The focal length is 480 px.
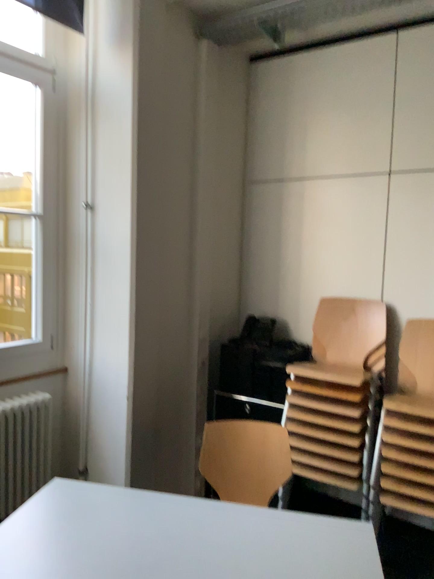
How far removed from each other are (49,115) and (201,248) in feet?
3.92

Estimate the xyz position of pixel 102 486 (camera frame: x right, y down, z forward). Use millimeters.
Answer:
(-456, 809, 1917)

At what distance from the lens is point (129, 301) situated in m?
2.63

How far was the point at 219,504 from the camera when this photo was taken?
177 cm

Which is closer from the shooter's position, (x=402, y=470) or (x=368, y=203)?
(x=402, y=470)

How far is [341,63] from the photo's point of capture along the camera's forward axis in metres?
3.04

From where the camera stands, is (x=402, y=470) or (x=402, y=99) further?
(x=402, y=99)

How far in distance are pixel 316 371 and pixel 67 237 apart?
1672mm

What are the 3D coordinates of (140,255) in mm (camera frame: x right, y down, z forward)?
(-416, -151, 2639)

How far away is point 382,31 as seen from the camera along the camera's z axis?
2855 mm

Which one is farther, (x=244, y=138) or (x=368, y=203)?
(x=244, y=138)

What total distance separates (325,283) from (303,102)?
1.21 meters

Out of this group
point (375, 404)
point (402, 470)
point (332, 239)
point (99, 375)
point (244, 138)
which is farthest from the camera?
point (244, 138)

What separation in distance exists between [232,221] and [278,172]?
18.2 inches

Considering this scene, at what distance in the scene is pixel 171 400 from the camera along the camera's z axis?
9.82 ft

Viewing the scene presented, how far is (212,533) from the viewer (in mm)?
1579

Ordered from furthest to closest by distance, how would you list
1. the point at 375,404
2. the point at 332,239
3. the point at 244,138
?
the point at 244,138
the point at 332,239
the point at 375,404

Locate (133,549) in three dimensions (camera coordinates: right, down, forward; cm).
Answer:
(-25, 82, 148)

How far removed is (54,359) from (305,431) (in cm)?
151

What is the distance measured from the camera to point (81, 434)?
9.63ft

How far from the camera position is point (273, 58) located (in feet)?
10.9

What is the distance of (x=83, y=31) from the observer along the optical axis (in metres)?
2.82

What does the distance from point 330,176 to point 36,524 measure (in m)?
2.51
